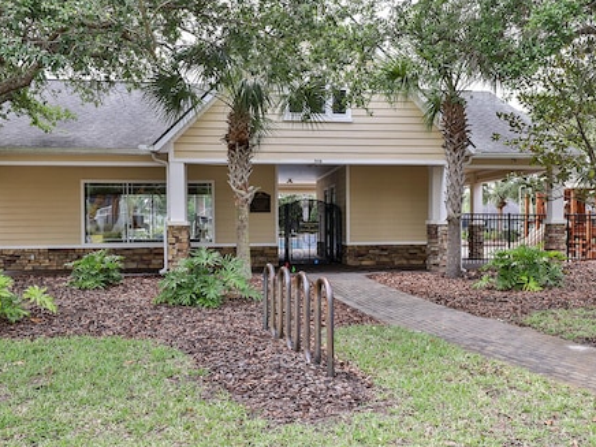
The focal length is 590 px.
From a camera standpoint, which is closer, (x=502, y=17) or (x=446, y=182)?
(x=502, y=17)

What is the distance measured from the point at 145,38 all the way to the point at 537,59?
534 cm

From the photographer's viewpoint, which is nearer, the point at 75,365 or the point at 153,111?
the point at 75,365

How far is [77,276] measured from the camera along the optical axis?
1158cm

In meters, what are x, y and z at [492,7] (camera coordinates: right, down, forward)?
(2.85, -3.15, 8.68)

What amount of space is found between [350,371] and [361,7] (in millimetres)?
7033

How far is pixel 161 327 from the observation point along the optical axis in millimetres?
7741

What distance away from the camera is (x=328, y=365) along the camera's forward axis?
5110 millimetres

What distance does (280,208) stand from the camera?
17.7 m

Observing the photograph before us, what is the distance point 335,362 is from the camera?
18.5ft

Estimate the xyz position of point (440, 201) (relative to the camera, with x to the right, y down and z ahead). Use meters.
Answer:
(3.57, -0.54, 14.74)

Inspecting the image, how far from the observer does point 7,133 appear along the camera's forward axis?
46.7 ft

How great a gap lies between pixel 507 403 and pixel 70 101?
50.2 feet

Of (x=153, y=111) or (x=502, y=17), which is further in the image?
(x=153, y=111)

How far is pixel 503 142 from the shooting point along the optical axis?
14.1 metres

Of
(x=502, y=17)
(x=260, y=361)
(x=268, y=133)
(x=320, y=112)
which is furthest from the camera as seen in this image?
(x=268, y=133)

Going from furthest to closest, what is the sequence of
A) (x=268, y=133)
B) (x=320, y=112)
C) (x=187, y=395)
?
(x=268, y=133) > (x=320, y=112) > (x=187, y=395)

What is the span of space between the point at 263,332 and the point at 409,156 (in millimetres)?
8044

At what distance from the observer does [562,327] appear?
23.8 ft

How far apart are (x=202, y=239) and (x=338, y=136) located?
461cm

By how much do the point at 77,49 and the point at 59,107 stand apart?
7.03 meters

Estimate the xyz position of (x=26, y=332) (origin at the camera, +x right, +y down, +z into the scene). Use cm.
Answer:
(-337, 136, 744)

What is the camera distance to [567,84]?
455 inches
